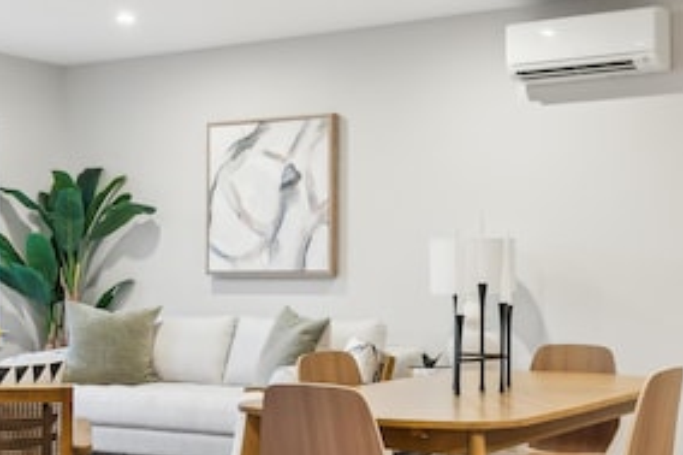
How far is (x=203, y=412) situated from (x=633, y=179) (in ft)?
8.01

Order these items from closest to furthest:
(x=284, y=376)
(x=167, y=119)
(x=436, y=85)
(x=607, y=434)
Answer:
(x=607, y=434), (x=284, y=376), (x=436, y=85), (x=167, y=119)

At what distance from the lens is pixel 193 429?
222 inches

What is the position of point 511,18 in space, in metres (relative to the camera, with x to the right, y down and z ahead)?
(0.89, -1.09, 5.76)

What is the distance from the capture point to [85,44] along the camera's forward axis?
688 centimetres

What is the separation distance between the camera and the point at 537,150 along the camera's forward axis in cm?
564

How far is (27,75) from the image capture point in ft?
24.1

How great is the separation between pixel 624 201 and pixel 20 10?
3.31 metres

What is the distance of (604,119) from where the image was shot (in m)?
5.44

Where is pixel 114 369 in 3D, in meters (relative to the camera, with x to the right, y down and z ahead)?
(-1.26, 0.80, 6.28)

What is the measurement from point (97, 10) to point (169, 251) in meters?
1.69

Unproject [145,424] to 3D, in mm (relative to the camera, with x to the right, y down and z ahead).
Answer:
(-1012, 1029, 5819)

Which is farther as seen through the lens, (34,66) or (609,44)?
(34,66)

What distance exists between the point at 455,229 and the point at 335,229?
766 millimetres

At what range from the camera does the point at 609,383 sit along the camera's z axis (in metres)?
3.56

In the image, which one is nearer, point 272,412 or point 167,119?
point 272,412

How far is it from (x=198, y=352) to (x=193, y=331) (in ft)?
0.50

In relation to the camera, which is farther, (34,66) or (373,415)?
(34,66)

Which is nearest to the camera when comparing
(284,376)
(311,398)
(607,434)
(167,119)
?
(311,398)

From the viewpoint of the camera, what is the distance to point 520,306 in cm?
563

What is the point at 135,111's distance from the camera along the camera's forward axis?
285 inches

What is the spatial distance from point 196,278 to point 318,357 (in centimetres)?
327

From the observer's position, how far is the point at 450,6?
5.76 metres
